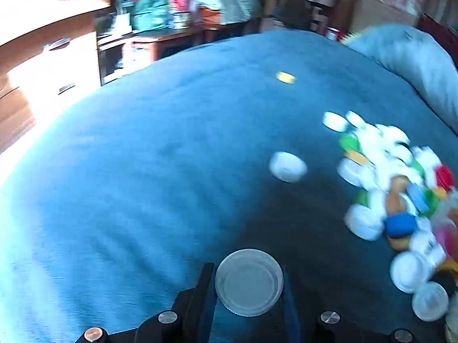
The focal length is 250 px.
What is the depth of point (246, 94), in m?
0.332
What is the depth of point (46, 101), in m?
0.615
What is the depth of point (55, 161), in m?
0.184
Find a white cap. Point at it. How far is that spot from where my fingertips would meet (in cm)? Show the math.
Where the fingertips would meet: pixel (245, 273), depth ≈ 13.1 cm
White cap: pixel (249, 280), depth ≈ 11.1 cm
Forward = object depth - fingertip depth = 11.1 - 13.1 = -2.0 cm
Right of the fingertips ≈ 0.2 cm
Down from the fingertips ≈ -0.2 cm
Straight-line distance = sqrt(forward^2 + right^2 + down^2) = sqrt((-2.0)^2 + 0.2^2 + (-0.2)^2) = 2.0 cm
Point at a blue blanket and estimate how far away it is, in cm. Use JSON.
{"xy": [102, 214], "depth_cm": 16.0}
